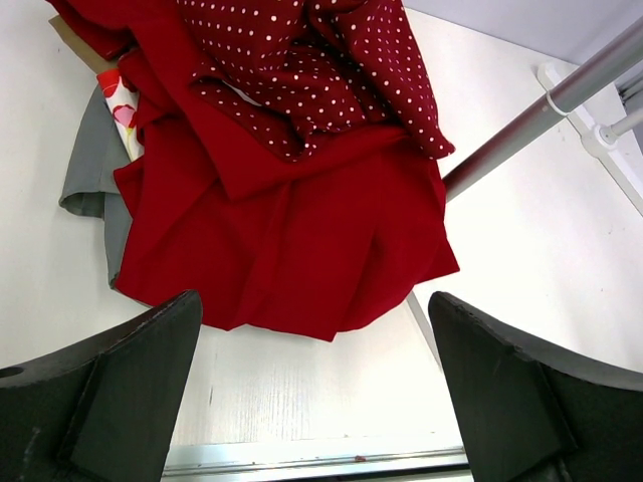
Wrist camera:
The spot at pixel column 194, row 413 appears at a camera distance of 0.361 meters.
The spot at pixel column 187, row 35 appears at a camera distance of 0.305 meters.
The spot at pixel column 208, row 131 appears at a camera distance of 0.297 meters.
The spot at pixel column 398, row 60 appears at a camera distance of 0.311 meters.
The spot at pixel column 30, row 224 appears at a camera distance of 0.371 meters.
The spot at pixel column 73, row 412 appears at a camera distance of 0.070 meters.
